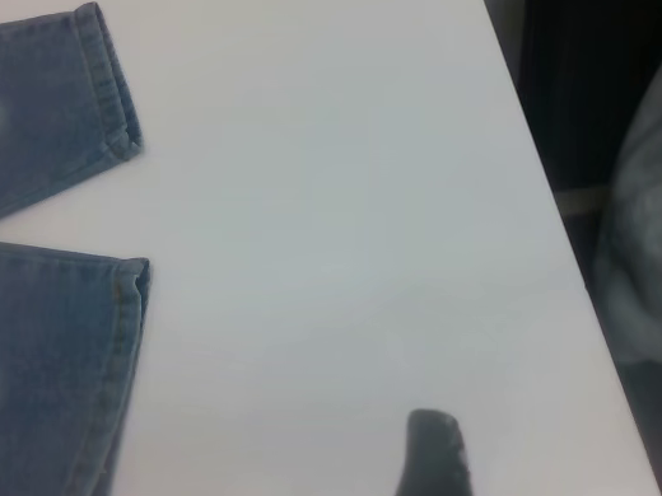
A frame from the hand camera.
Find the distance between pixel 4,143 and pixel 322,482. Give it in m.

0.335 meters

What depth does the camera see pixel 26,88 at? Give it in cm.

58.4 centimeters

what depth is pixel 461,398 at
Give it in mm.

427 millimeters

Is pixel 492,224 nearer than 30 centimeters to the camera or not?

no

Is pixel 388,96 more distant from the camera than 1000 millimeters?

no

